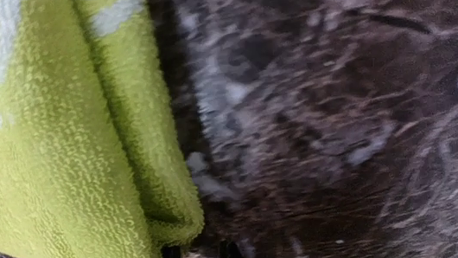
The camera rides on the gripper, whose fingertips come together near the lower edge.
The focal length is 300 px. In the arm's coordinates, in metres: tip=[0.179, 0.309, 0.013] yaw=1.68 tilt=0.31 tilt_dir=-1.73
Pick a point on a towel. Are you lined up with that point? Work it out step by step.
Towel: pixel (62, 172)
Where the gripper would land: (201, 247)
Offset right in the image ~ -0.026 m
Offset up in the image ~ 0.044 m
Image right, in the arm's axes = (cos(yaw), sin(yaw)) = (cos(1.68), sin(1.68)) = (-0.109, 0.994)
Image up, in the arm's axes = (-sin(yaw), cos(yaw)) = (-0.994, -0.109)
Move = offset right * image right + offset up * image up = -0.026 * (-0.109, 0.994) + 0.044 * (-0.994, -0.109) = (-0.041, -0.031) m
Target = tip + move = (0.179, 0.309) + (-0.041, -0.031) = (0.138, 0.278) m
Distance to move = sqrt((-0.041)**2 + (-0.031)**2) = 0.051 m
Lined up (within 0.02 m)? 0.051 >= 0.02, so no
